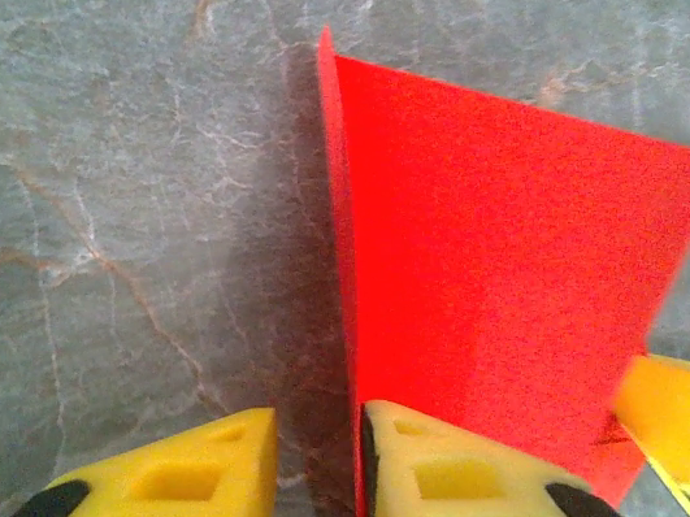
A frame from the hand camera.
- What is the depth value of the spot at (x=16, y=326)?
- ~8.5 cm.
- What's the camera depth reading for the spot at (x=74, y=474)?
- ~6.6 cm.
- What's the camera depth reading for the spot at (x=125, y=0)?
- ~9.3 cm.
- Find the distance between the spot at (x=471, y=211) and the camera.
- ~14.9 cm.
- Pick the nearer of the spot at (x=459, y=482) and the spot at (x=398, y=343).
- The spot at (x=459, y=482).
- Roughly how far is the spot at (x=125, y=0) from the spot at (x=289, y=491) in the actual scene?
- ~11.2 cm.
